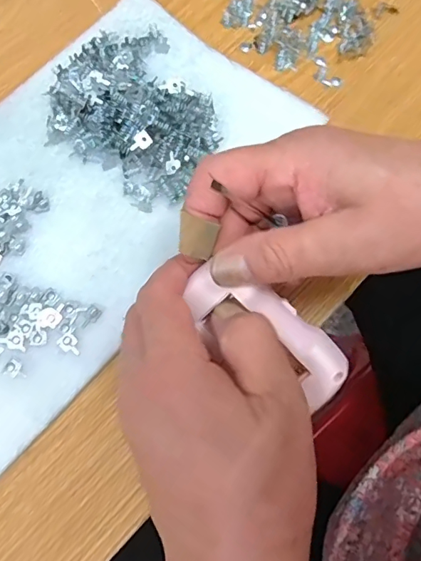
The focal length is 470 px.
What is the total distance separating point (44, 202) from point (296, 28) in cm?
23.3

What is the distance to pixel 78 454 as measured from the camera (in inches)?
10.61

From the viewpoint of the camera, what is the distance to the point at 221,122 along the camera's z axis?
1.050 feet

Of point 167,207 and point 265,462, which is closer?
point 265,462

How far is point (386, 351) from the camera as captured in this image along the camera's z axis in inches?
18.76

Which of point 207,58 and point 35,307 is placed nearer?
point 35,307

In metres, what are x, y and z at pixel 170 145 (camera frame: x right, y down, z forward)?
(-0.026, -0.088, 0.299)

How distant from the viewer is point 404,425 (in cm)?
36.9

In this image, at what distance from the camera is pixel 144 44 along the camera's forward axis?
0.33 m

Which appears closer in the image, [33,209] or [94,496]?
[94,496]

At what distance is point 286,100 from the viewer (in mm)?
324

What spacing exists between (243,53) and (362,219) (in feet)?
0.72

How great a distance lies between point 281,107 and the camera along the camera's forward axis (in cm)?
32.3

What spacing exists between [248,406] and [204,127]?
189mm

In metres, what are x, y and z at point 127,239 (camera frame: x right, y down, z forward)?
(-0.053, -0.026, 0.296)

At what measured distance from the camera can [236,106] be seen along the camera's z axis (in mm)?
323

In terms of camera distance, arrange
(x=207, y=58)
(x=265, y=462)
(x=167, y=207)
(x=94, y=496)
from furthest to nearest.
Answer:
(x=207, y=58) → (x=167, y=207) → (x=94, y=496) → (x=265, y=462)

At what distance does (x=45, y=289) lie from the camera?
0.937ft

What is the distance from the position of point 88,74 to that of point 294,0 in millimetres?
177

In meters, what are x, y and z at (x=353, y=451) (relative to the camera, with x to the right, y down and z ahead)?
(0.155, 0.186, 0.551)

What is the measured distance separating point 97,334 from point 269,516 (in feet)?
0.46

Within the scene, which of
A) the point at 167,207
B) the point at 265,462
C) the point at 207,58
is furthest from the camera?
the point at 207,58

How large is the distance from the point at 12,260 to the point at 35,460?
118mm
